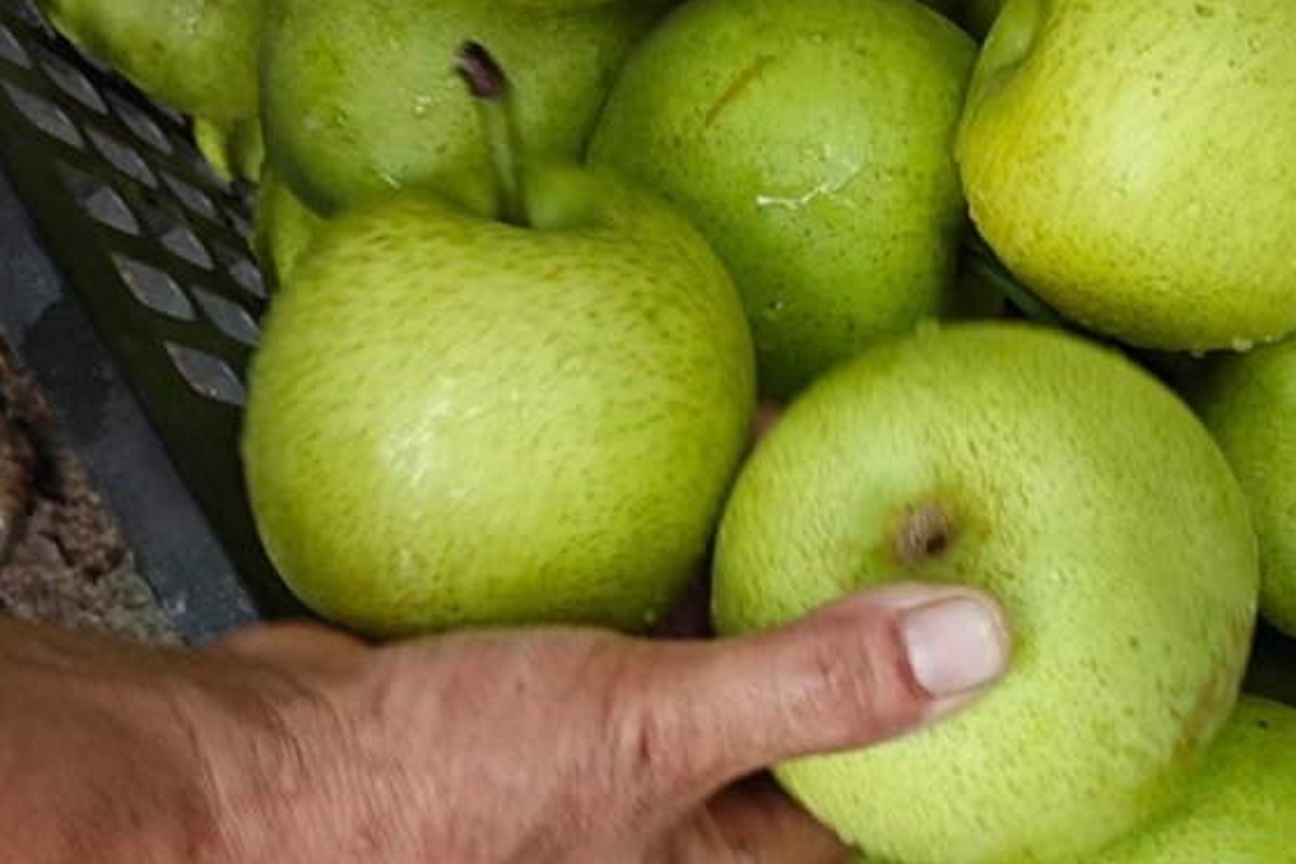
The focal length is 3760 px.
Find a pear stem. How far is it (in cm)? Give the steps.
Position in the image: (495, 124)
Opposite edges: (472, 38), (521, 224)
Apparent size = √((521 − 472)² + (224 − 38)²) = 192 px
True size ≈ 3.0 cm
Depth = focal length × true size / apparent size = 3760 × 3.0 / 192 = 58.8 cm
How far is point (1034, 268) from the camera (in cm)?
58.8
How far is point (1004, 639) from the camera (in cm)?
51.9
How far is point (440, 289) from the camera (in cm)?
56.5
